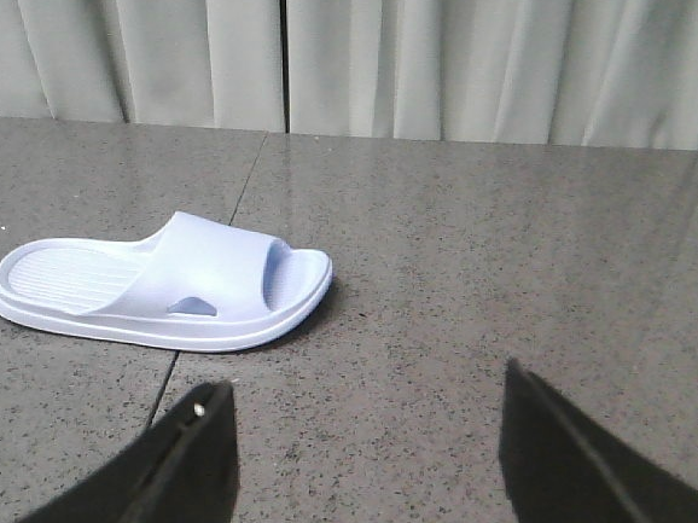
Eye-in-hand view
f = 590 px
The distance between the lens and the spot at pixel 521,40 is 670 millimeters.
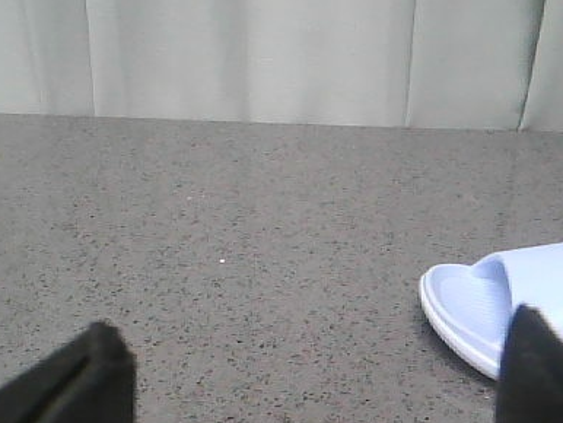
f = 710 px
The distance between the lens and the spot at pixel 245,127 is 730 millimeters.
